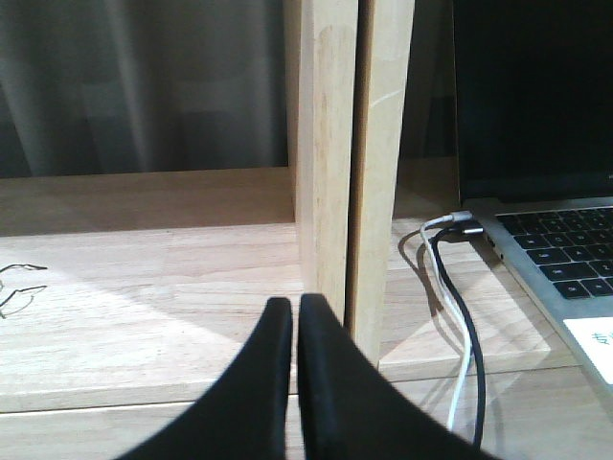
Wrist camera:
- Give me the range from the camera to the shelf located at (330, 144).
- That's 0.213m.
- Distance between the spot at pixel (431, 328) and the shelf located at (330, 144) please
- It comes to 0.169m.
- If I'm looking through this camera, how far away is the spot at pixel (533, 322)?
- Maybe 0.319m.
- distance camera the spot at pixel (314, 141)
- Roughly 0.211m from the viewpoint.
